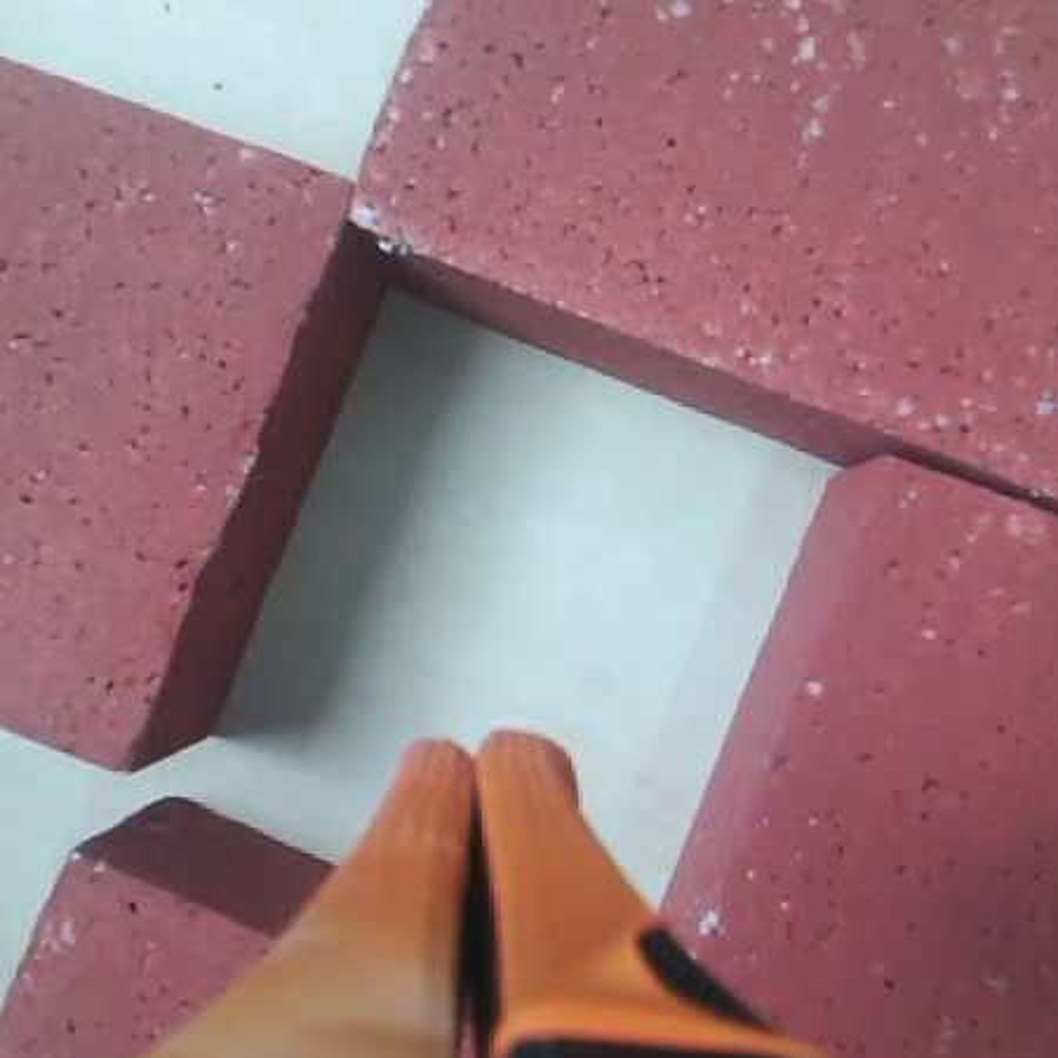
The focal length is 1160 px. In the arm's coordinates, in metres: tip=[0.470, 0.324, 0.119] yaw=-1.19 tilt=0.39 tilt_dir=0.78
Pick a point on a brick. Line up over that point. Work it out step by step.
Brick: at (52, 323)
Going straight down, the gripper lands at: (568, 660)
Error right in the image ≈ -0.093 m
Error up in the image ≈ 0.066 m
Image right, in the arm's axes = (cos(yaw), sin(yaw)) = (cos(-1.19), sin(-1.19)) = (0.372, -0.928)
Image up, in the arm's axes = (-sin(yaw), cos(yaw)) = (0.928, 0.372)
Move = error right * image right + error up * image up = -0.093 * (0.372, -0.928) + 0.066 * (0.928, 0.372) = (0.027, 0.111) m
Goal = tip + move = (0.470, 0.324) + (0.027, 0.111) = (0.497, 0.435) m
Distance to move = sqrt(0.027^2 + 0.111^2) = 0.114 m
Lined up already (within 0.02 m)? 0.114 >= 0.02, so no
